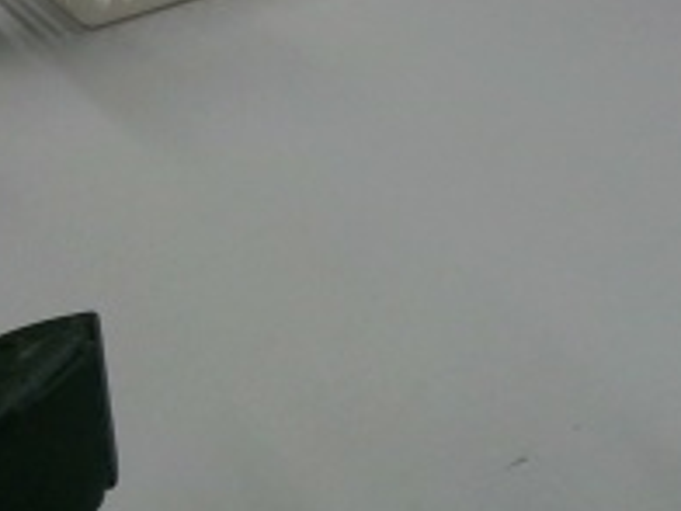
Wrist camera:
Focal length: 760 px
Relative to the camera, the spot at (352, 314) sits at a depth of 23.1 centimeters.
Looking at the spot at (661, 325) and the spot at (241, 137), what sits nearer the lens is the spot at (661, 325).
The segment joining the spot at (241, 137) and the spot at (644, 39) has a length of 19.8 centimeters.
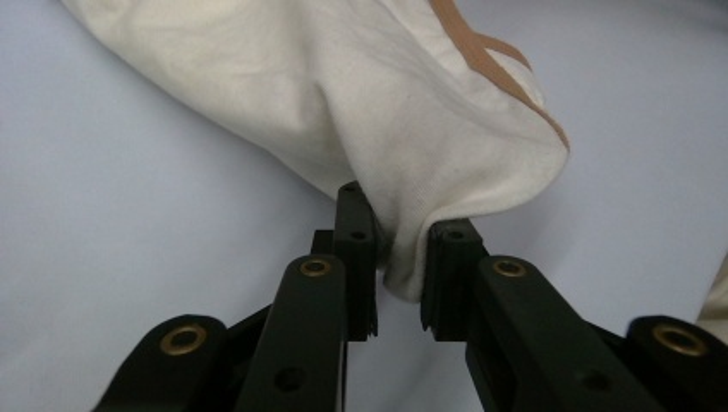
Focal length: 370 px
Relative to the camera, the spot at (455, 134) sits at a depth of 10.6 centimeters.
Looking at the spot at (203, 133) and the spot at (469, 344), what sits nearer the lens is the spot at (469, 344).
The segment joining the spot at (469, 344) and the spot at (311, 81) has a length of 8.5 centimeters.
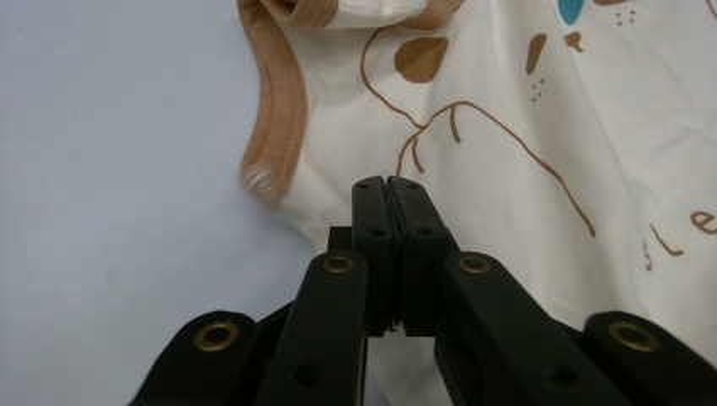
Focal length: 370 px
Relative to the camera, the spot at (88, 197) sits at a depth of 12.5 centimeters.
Looking at the spot at (415, 85) and the spot at (460, 351), what sits nearer the lens is the spot at (460, 351).
The segment joining the spot at (218, 22) and the spot at (567, 144) has a length of 14.4 centimeters.
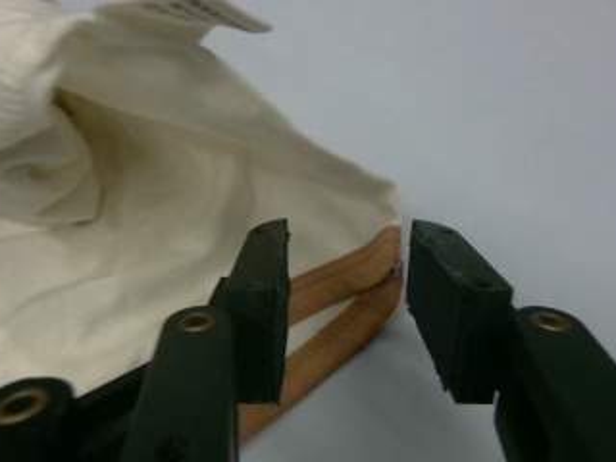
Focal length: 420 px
Relative to the camera, the spot at (464, 43) sits at a depth of 18.2 centimeters.
Looking at the spot at (156, 287) and the spot at (572, 151), what sits nearer the lens is the spot at (156, 287).
The segment joining the spot at (133, 210) and the spot at (470, 428) has a length of 11.3 centimeters.
